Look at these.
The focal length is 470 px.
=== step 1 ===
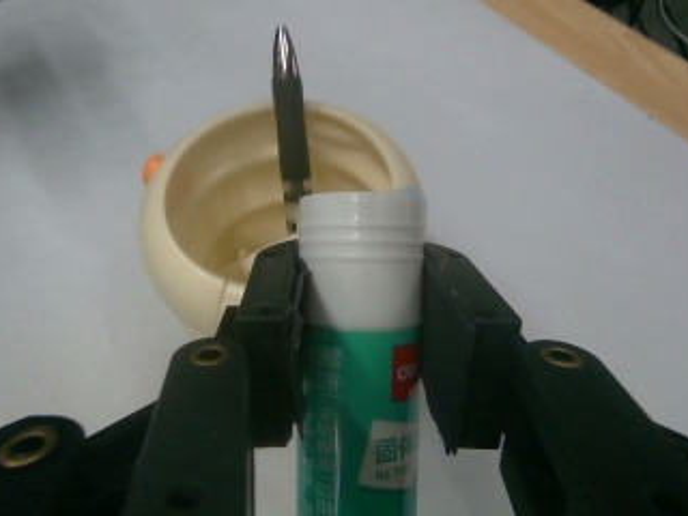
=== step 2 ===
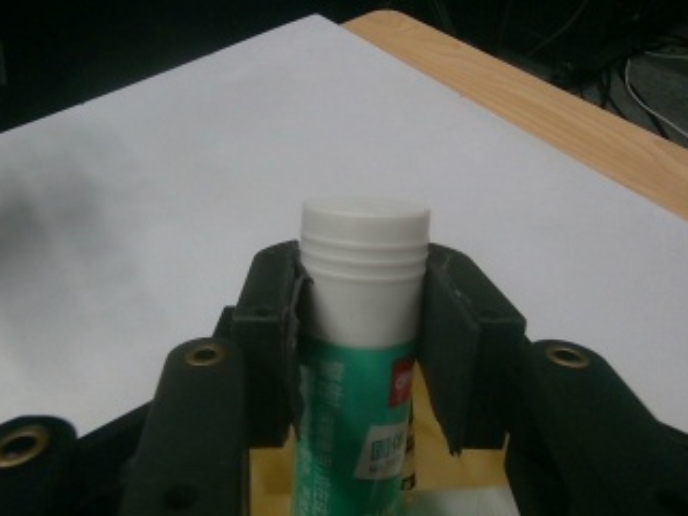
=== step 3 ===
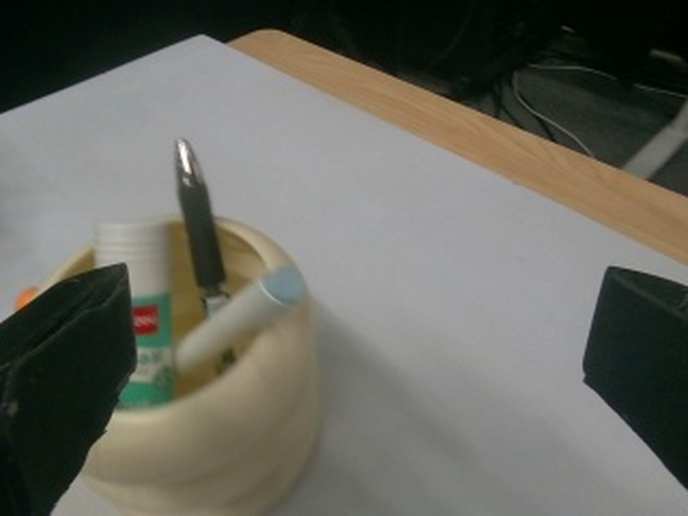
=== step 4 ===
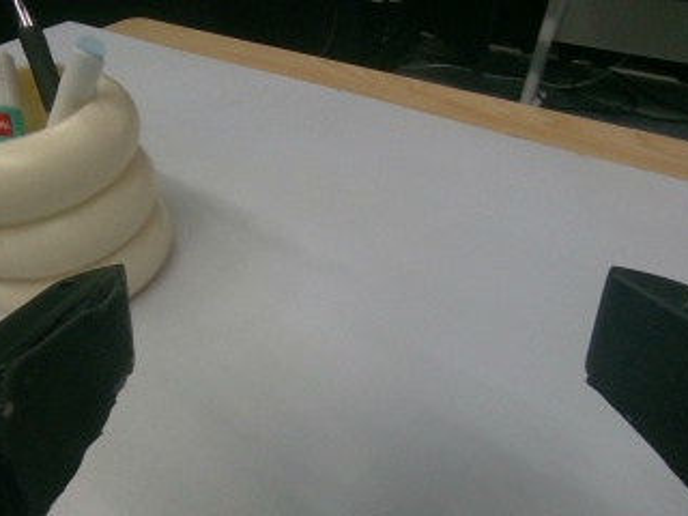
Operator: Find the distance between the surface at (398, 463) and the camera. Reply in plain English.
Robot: It's about 18.5 cm away.
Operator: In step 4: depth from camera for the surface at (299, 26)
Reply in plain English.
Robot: It's 147.5 cm away.
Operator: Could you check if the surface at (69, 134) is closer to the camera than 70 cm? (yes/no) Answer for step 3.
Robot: Yes.
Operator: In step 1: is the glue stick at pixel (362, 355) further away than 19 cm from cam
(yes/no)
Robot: No.
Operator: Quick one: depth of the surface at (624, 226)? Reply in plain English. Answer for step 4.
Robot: The surface at (624, 226) sits about 28.7 cm away.
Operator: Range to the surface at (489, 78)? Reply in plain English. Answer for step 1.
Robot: It's roughly 33.4 cm from the lens.
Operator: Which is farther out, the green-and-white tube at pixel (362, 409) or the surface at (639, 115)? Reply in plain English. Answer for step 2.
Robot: The surface at (639, 115), it's more distant.
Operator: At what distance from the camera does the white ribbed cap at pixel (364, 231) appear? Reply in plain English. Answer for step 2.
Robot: I'd say 8.0 cm.
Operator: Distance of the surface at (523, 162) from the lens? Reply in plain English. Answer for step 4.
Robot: Looks like 33.5 cm.
